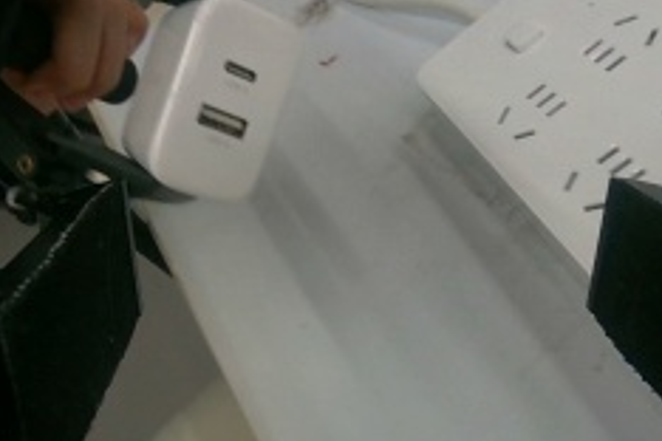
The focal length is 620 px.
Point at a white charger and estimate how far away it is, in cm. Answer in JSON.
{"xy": [222, 55], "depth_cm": 14.4}
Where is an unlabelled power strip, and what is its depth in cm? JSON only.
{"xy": [598, 86], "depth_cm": 21.8}
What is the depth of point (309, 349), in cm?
27.5
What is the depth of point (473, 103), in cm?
24.7
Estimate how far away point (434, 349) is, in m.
0.24
